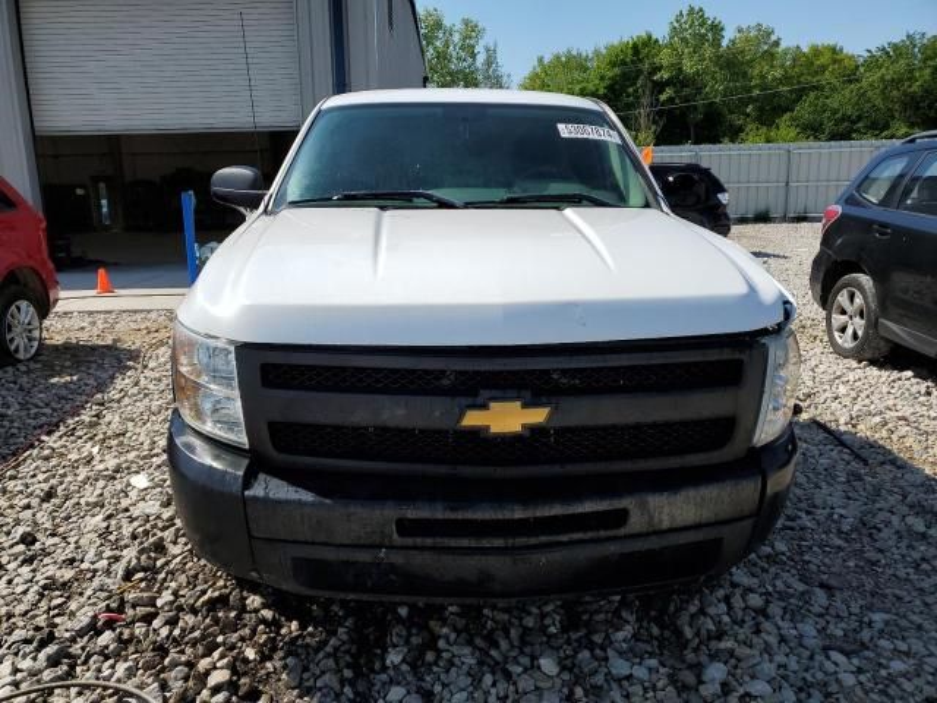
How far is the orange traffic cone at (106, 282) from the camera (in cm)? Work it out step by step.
Opposite edges: (104, 267), (104, 295)
True span ≈ 38.0 cm
Apparent span = 295 - 267 = 28 px
Focal length ≈ 750 px
Distance from the camera = focal length * true span / apparent span = 750 * 38.0 / 28 = 1017.9 cm
